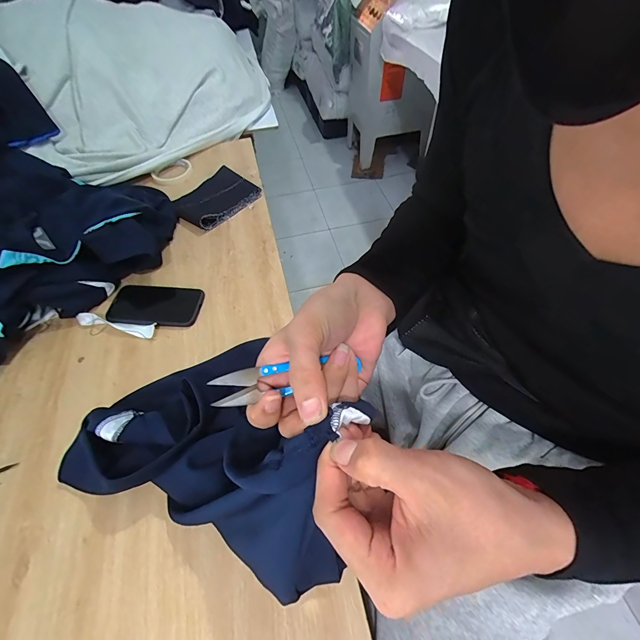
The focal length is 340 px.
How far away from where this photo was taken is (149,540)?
0.38 m

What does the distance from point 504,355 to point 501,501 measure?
20.3 cm

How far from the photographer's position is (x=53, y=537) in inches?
15.24

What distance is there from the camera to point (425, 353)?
411mm

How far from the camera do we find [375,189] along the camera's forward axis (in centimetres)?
208.6

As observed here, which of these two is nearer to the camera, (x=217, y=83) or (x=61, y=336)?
(x=61, y=336)

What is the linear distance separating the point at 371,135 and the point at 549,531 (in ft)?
7.35

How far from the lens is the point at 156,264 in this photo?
0.63 m

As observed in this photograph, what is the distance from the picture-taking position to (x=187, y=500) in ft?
1.19

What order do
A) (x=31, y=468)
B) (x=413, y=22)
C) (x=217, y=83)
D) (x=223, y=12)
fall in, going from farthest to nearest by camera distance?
1. (x=413, y=22)
2. (x=223, y=12)
3. (x=217, y=83)
4. (x=31, y=468)

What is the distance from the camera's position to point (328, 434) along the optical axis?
21.0 centimetres

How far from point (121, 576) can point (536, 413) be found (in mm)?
468

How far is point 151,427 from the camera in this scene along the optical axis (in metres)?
0.39

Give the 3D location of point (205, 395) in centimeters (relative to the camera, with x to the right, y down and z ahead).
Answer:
(-14.7, 9.7, 43.0)

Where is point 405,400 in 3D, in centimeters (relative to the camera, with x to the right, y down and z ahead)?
(11.6, 11.0, 45.5)

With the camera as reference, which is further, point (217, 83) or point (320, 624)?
point (217, 83)

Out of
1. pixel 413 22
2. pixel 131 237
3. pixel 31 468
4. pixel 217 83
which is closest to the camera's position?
pixel 31 468

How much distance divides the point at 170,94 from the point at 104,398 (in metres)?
0.74

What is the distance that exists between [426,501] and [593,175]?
19.3 cm

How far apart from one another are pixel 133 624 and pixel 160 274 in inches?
19.74

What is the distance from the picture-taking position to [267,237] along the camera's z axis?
673mm

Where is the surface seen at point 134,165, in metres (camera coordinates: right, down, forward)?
(-0.430, -0.358, 0.777)

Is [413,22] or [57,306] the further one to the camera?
[413,22]
